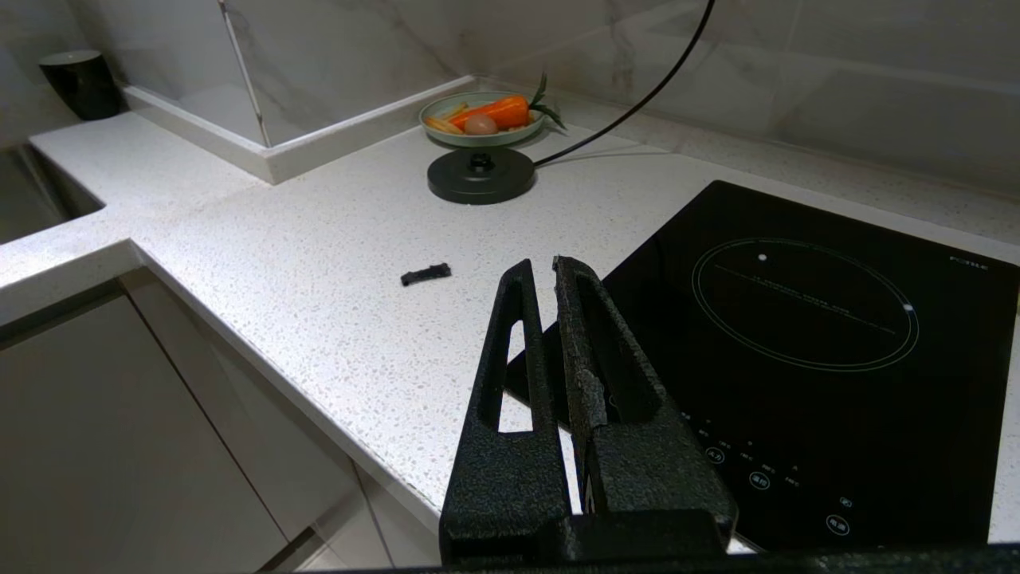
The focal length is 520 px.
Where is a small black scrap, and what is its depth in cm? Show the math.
Position in the image: (437, 272)
Opposite edges: (401, 280), (450, 269)
Apparent span = √((450 − 401)² + (280 − 269)²) = 50 px
Actual span ≈ 5.0 cm
Distance = focal length × actual span / apparent span = 520 × 5.0 / 50 = 52.0 cm
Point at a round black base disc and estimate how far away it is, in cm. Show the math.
Position in the image: (480, 176)
Opposite edges: (428, 176), (534, 176)
Apparent span = 534 − 428 = 106 px
Actual span ≈ 13.7 cm
Distance = focal length × actual span / apparent span = 520 × 13.7 / 106 = 67.2 cm
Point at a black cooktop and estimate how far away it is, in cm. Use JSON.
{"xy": [823, 324], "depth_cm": 44.2}
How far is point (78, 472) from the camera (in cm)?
66.8
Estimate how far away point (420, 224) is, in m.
0.60
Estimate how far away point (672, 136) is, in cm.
72.2
